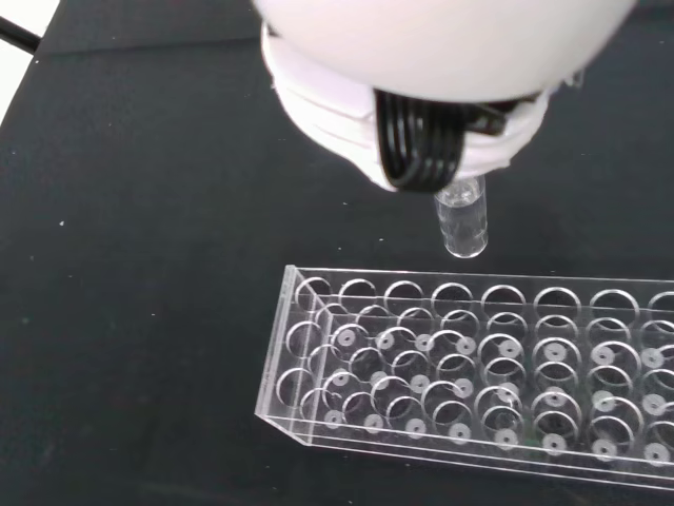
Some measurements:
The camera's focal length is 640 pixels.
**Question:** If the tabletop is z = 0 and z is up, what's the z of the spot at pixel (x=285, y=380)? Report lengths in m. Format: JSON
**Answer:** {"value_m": 0.063}

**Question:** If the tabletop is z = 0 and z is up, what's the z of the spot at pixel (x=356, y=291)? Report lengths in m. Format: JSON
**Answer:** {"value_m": 0.034}

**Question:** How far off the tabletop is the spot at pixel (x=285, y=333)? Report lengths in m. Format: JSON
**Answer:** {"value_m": 0.071}

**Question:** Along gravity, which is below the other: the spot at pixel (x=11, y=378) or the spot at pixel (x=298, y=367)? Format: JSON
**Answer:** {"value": "spot at pixel (x=11, y=378)"}

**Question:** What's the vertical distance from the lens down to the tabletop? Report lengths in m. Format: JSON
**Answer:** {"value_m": 0.361}

